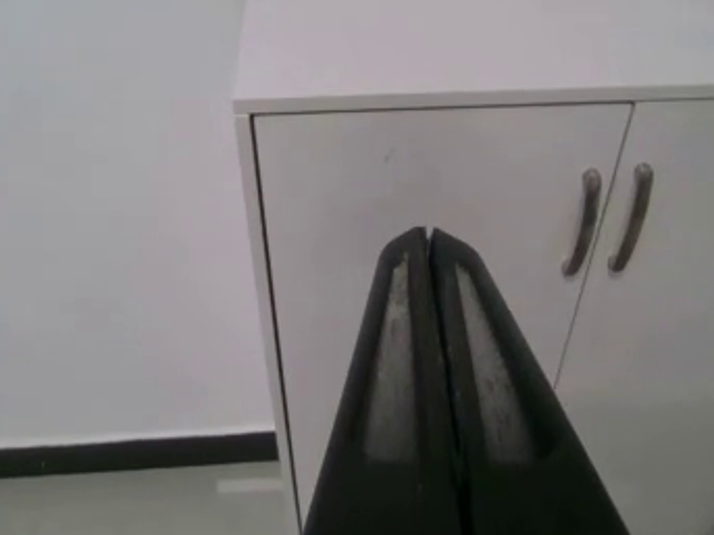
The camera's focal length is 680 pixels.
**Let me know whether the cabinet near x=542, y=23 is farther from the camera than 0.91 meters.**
Nope.

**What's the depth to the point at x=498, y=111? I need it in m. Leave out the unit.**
0.439

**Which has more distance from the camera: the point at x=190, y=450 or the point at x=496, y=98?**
point at x=190, y=450

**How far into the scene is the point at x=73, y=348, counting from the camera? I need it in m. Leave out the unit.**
0.939

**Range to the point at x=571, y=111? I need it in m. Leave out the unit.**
0.444

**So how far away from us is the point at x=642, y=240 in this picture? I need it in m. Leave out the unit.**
0.522

